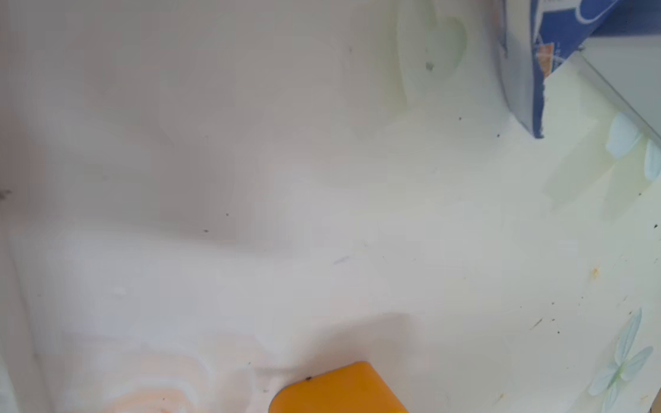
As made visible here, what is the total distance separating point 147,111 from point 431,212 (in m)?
0.11

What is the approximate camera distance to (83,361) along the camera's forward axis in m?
0.12

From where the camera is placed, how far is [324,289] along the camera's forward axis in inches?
6.09

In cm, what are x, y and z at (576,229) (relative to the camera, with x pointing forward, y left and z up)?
(22.9, -15.2, -1.3)

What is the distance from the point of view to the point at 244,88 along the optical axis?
12.2 centimetres

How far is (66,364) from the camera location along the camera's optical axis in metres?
0.12

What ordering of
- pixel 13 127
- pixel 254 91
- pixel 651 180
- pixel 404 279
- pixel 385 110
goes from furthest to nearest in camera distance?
pixel 651 180
pixel 404 279
pixel 385 110
pixel 254 91
pixel 13 127

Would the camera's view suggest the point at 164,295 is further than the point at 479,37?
No

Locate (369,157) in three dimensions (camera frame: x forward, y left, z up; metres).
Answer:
(0.148, -0.015, 0.016)

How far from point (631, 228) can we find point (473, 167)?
17.9cm

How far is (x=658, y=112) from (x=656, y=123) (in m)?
0.02

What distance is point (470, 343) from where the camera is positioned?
0.692ft

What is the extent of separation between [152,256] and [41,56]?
0.170ft

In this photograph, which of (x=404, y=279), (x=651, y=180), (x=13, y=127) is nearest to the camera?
(x=13, y=127)

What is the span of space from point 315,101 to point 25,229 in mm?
83

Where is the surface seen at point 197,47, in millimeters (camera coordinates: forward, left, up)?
(114, 34, 39)

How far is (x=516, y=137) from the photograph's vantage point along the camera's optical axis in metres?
0.18

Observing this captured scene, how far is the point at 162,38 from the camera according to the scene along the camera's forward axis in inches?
4.34

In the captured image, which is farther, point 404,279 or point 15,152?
point 404,279

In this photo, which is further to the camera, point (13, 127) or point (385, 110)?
point (385, 110)

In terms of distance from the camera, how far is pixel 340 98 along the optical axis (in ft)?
0.45

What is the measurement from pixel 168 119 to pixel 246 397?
9.8 centimetres

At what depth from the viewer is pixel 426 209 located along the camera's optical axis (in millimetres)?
168
